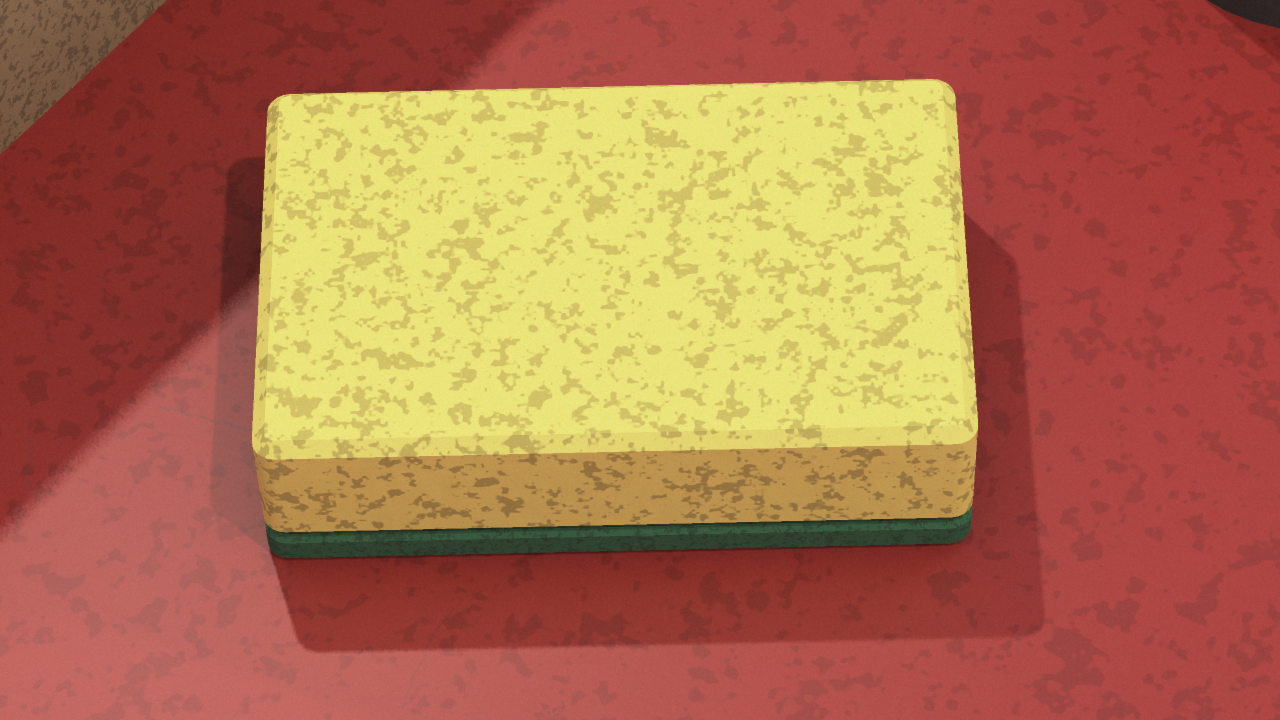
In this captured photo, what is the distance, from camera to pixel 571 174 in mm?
683

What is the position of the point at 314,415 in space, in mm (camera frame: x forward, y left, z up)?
(657, 48, -8)

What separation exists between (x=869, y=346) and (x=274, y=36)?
0.132 m

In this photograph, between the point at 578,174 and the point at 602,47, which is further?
the point at 602,47

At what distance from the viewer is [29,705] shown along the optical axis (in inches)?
26.11

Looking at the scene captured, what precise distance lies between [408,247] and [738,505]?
0.209 feet

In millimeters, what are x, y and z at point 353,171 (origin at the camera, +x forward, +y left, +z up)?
(684, 44, 29)

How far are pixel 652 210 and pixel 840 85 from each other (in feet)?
0.124

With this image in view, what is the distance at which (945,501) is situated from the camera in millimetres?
666

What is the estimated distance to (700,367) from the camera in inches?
26.03

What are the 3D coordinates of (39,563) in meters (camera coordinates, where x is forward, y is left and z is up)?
(0.678, 0.091, -0.031)

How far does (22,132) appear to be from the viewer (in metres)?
0.728

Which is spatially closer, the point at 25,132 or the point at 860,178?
the point at 860,178

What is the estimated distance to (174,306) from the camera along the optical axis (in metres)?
0.706

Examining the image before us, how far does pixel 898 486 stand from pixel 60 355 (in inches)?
5.36

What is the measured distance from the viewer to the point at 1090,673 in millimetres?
663

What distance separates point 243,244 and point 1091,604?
149 mm

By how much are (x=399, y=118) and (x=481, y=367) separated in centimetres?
5.0

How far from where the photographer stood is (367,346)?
665 mm

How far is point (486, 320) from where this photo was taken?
0.667 meters
